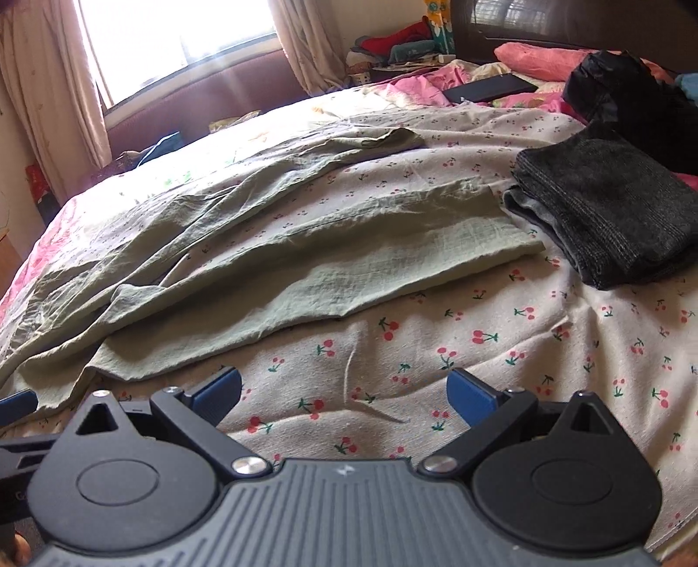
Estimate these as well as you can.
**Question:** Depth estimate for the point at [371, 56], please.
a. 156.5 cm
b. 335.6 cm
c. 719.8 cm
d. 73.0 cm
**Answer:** a. 156.5 cm

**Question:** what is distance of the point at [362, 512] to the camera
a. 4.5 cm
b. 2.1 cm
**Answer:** a. 4.5 cm

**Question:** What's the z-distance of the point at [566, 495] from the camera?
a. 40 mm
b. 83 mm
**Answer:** a. 40 mm

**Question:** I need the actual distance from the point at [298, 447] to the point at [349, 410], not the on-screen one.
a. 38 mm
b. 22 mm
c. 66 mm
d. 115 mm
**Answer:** a. 38 mm

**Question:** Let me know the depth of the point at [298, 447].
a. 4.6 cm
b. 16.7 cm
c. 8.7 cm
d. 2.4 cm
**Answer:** b. 16.7 cm

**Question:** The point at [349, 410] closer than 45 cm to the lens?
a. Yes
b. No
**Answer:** a. Yes

